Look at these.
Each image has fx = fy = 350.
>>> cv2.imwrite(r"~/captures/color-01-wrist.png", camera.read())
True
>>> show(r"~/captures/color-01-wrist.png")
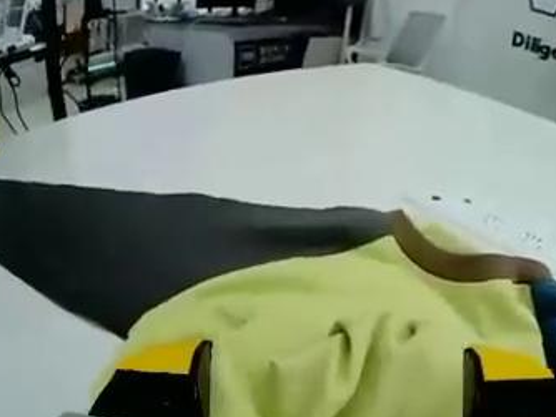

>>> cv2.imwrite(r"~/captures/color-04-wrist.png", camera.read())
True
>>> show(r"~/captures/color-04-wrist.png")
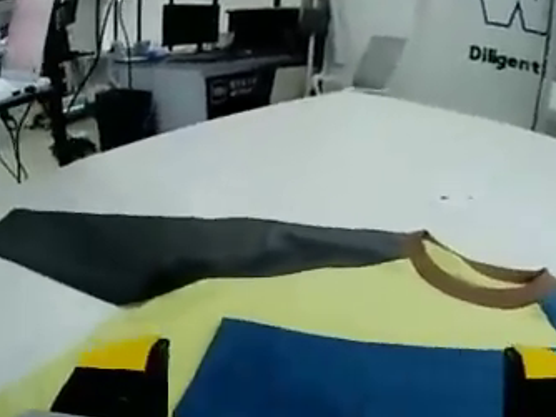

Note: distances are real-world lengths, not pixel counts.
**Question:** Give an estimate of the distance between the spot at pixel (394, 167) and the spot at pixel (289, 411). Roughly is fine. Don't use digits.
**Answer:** three hundred ninety millimetres

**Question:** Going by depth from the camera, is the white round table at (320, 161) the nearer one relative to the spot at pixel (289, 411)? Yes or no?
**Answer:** no

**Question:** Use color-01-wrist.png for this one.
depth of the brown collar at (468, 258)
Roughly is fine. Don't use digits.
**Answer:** two hundred two millimetres

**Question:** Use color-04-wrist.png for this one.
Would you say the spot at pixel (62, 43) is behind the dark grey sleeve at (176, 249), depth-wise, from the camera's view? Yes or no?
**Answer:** yes

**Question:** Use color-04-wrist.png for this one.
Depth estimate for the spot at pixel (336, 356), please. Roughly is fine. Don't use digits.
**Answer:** one hundred ninety-eight millimetres

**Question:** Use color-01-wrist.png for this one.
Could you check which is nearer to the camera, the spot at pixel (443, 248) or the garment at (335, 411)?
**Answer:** the garment at (335, 411)

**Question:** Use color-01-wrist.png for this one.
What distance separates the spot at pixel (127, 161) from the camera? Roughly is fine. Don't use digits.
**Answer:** three hundred fifty-two millimetres

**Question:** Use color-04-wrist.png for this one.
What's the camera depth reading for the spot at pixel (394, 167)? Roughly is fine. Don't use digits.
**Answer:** four hundred seventy-eight millimetres

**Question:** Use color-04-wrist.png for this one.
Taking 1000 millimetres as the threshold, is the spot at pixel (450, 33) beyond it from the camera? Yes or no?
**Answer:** yes

